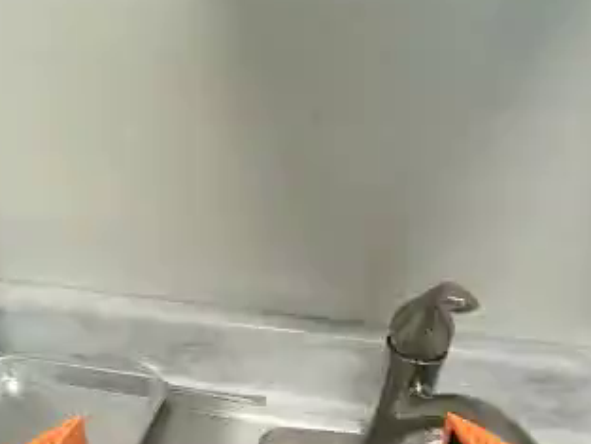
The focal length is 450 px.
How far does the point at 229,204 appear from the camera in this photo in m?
0.450

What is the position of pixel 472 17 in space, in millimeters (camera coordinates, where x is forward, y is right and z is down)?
(367, 124, -139)

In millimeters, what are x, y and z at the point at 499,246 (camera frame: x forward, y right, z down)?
(431, 185, 25)

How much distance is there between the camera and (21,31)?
16.11 inches

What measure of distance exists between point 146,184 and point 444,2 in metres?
0.288

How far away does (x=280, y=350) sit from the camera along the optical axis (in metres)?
0.484

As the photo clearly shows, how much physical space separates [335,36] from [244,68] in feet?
0.244

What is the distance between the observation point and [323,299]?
48.0 cm

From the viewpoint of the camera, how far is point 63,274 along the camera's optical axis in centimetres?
51.4

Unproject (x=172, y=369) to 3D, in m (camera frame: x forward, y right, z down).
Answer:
(0.510, -0.148, 0.175)

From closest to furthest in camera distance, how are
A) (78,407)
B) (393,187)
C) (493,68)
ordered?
1. (493,68)
2. (393,187)
3. (78,407)

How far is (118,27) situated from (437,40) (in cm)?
25.0

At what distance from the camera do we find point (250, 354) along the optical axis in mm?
490

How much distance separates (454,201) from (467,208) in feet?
0.046

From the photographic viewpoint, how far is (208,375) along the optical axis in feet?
1.660

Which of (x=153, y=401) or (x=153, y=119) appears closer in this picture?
(x=153, y=119)

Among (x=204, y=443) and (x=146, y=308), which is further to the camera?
(x=146, y=308)

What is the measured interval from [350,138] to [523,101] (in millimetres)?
131

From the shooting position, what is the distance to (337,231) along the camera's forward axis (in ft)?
1.463

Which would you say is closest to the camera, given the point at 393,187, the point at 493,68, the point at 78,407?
the point at 493,68

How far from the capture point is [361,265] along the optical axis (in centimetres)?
45.7

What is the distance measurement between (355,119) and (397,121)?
3.3 cm

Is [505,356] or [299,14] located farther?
[505,356]
